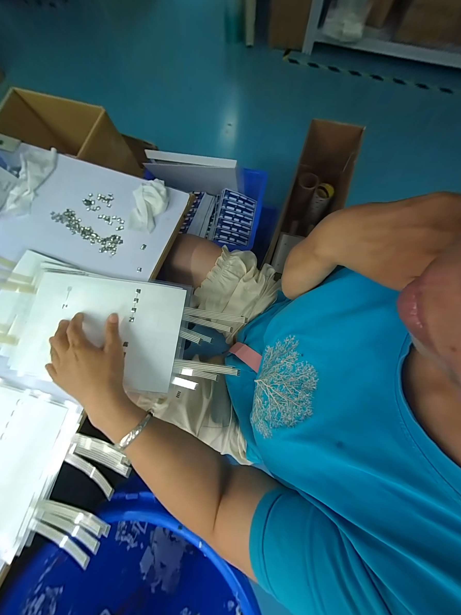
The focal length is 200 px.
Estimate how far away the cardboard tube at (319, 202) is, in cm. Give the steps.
Edges: (328, 183), (308, 226)
True size ≈ 24.0 cm
Size in the image = √((328 - 308)² + (226 - 183)²) = 47 px
Depth = focal length · true size / size in the image = 200 · 24.0 / 47 = 102.1 cm
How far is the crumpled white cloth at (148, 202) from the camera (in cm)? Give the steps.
Edges: (149, 180), (149, 232)
True size ≈ 9.8 cm
Size in the image = 232 - 180 = 52 px
Depth = focal length · true size / size in the image = 200 · 9.8 / 52 = 37.7 cm
